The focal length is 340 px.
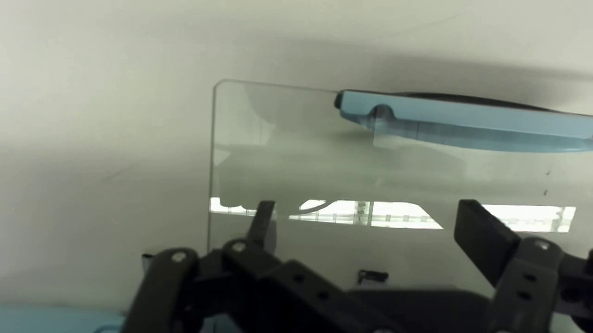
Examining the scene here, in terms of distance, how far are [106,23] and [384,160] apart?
0.538 feet

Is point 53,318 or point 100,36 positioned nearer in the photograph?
point 100,36

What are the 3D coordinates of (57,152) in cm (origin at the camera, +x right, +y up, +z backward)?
(-13.3, 0.8, -18.9)

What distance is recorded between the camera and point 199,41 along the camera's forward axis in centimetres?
17.5

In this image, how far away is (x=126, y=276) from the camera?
21.4 cm

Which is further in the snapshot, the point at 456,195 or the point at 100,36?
the point at 456,195

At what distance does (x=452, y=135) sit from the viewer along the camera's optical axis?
0.16 m

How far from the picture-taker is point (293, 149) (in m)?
0.19

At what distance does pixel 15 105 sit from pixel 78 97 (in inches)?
1.35

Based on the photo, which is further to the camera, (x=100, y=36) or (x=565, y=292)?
(x=100, y=36)

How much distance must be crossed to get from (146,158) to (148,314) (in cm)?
12.4

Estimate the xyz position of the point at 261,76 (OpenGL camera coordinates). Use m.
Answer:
(-0.019, 0.049, -0.181)

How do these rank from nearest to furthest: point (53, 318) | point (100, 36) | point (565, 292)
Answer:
point (565, 292), point (100, 36), point (53, 318)

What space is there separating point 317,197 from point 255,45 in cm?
9.2

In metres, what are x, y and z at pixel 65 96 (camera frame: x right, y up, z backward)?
(-0.123, 0.038, -0.181)

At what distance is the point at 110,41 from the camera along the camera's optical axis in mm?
174

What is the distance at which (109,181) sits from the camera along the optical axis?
0.641ft

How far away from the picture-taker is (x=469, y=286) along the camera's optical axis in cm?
22.4

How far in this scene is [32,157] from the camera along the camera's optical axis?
0.623 ft

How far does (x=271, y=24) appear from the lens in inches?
6.86

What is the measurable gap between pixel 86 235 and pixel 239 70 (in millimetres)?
136

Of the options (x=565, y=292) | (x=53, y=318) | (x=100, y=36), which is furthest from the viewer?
(x=53, y=318)

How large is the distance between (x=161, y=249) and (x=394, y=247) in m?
0.14
